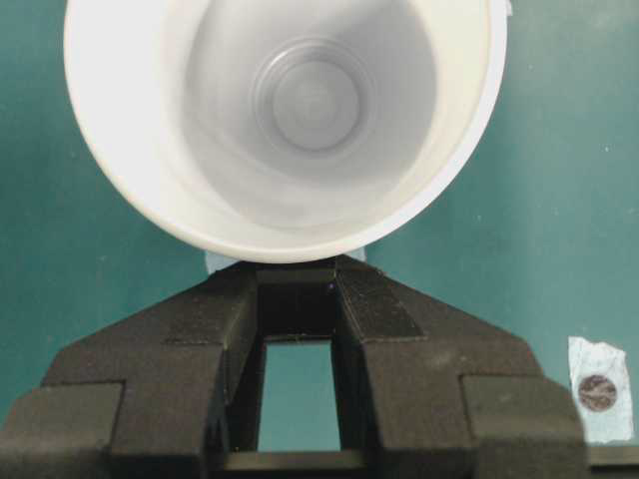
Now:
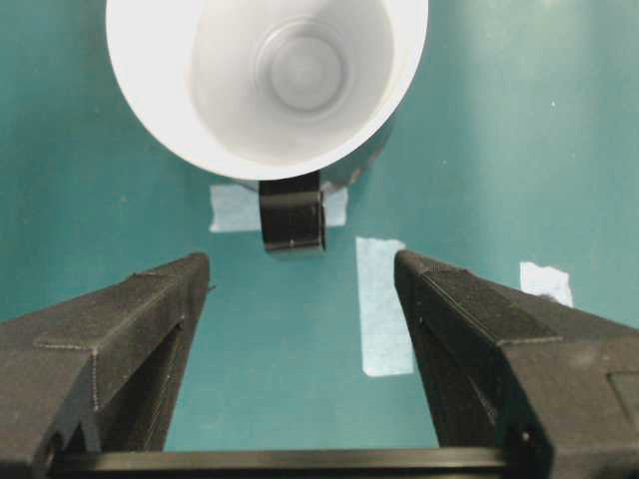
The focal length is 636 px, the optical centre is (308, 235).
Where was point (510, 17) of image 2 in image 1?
[558, 44]
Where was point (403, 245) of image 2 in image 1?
hidden
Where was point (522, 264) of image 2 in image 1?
[571, 340]
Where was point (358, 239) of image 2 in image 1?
hidden
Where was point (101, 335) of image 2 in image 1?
on the gripper
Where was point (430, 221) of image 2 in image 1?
[461, 285]
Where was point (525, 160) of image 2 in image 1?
[575, 214]
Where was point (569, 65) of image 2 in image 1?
[626, 103]
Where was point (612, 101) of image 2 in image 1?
out of view
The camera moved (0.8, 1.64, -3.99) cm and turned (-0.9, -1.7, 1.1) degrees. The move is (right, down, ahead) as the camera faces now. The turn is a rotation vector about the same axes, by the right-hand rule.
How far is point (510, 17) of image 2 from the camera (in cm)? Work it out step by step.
In image 1: (558, 44)
Lens distortion: small
Without the rotation = (558, 44) rotated by (0.9, 1.7, -1.1) degrees = (577, 26)
Disparity in x = 577 - 510 = 67 px
Pixels from centre = 577 - 308 = 269 px
Depth = (focal length * move right - pixels from centre * move ahead) / disparity = (636 * 0.8 - 269 * (-3.99)) / 67 = (508.8 - (-1073.31)) / 67 = 1582.11 / 67 = 23.6 cm
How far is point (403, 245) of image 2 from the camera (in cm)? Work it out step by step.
In image 1: hidden, so can't triangulate
Depth ≈ 23.0 cm
